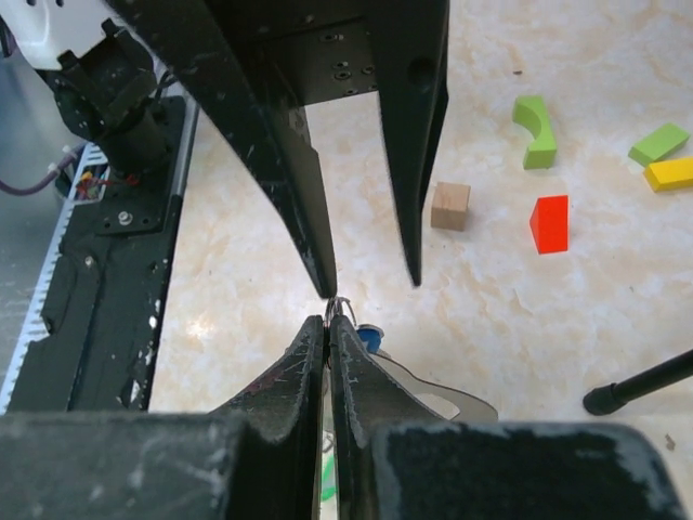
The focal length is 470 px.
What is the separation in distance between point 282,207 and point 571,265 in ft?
1.064

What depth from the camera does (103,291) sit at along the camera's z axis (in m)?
0.432

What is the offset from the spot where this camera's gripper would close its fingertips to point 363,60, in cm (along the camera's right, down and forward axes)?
(1.1, -8.9, 1.0)

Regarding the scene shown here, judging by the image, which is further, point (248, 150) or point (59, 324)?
point (59, 324)

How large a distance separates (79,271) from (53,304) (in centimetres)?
3.8

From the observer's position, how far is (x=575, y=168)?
0.451m

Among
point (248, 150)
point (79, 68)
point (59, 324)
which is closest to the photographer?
point (248, 150)

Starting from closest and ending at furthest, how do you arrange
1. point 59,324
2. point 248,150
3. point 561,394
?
point 248,150 → point 561,394 → point 59,324

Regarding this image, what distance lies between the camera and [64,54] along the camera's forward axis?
365mm

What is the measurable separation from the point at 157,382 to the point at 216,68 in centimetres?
32.7

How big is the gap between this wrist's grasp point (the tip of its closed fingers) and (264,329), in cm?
26.1

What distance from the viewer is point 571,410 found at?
338mm

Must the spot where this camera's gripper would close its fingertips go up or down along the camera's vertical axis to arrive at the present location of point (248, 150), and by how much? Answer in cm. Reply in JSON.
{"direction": "up", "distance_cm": 5.4}

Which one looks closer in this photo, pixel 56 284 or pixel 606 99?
pixel 56 284

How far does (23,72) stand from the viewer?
64.0cm

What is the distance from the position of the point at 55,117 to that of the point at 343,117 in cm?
36.4

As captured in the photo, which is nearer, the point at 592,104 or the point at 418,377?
the point at 418,377

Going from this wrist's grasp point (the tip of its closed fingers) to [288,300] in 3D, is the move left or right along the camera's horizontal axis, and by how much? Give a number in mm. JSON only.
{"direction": "left", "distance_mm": 46}

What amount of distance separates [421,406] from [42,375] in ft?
1.373

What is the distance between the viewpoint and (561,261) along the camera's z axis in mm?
401

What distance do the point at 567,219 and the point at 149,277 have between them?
37.8 cm

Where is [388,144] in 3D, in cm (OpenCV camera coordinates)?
(1.2, -3.3, 13.6)

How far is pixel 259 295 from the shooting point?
0.417 metres

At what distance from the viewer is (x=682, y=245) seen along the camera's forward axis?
39.6 centimetres

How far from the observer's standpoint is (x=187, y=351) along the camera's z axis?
396 mm

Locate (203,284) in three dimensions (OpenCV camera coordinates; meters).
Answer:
(-0.132, 0.022, 0.430)

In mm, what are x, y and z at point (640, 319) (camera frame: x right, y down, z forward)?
(231, 46, 367)
